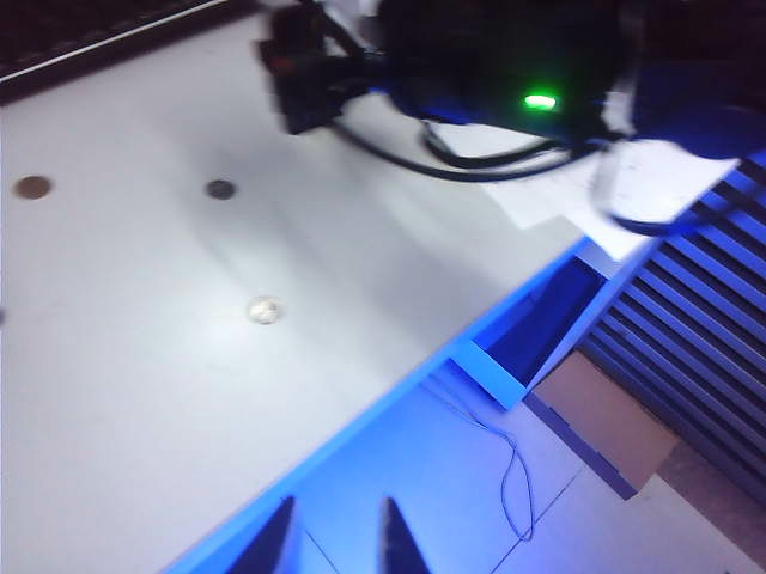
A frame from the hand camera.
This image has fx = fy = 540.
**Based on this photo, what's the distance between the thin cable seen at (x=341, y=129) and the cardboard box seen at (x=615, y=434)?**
distance from the thin cable seen at (x=341, y=129) to the cardboard box seen at (x=615, y=434) is roughly 955 mm

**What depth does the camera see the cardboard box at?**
The cardboard box is at a depth of 1121 mm.

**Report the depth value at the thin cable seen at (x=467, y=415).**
As far as I can tell, the thin cable seen at (x=467, y=415) is 1138 mm from the camera.

